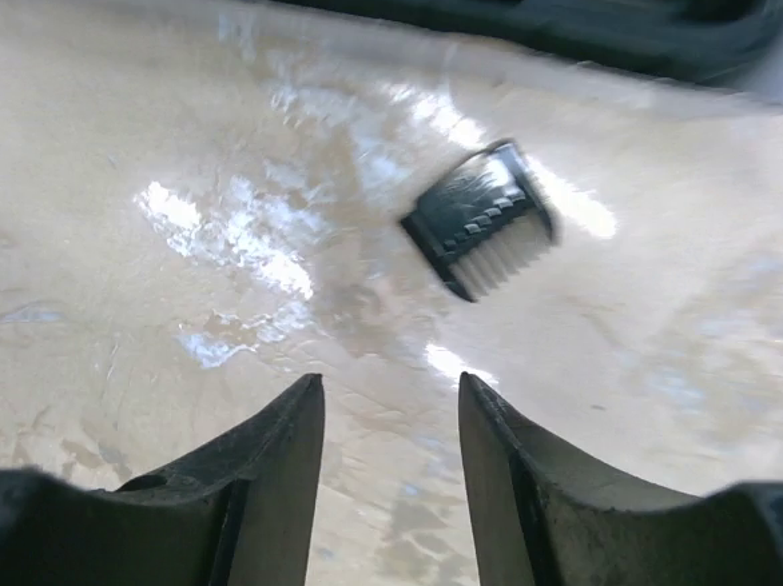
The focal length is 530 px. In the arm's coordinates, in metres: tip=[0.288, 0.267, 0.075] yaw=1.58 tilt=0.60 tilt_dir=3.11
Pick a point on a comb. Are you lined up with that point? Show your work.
Comb: pixel (481, 223)
Going straight down, the gripper lands at: (387, 319)
Error right in the picture ≈ 0.035 m
Error up in the picture ≈ 0.040 m
Picture right, in the arm's axes = (cos(yaw), sin(yaw)) = (cos(1.58), sin(1.58)) = (-0.009, 1.000)
Picture up, in the arm's axes = (-sin(yaw), cos(yaw)) = (-1.000, -0.009)
Move = error right · picture right + error up · picture up = 0.035 · (-0.009, 1.000) + 0.040 · (-1.000, -0.009) = (-0.040, 0.035) m
Goal = tip + move = (0.288, 0.267) + (-0.040, 0.035) = (0.248, 0.302) m
Length of the move = √((-0.040)² + 0.035²) = 0.053 m
Lined up (within 0.02 m)? 0.053 ≥ 0.02, so no
